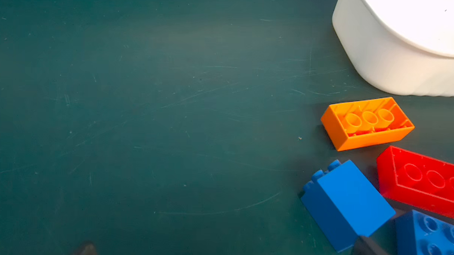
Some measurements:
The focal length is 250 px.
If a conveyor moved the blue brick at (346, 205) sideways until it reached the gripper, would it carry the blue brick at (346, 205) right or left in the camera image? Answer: left
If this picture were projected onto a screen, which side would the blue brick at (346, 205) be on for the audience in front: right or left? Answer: right
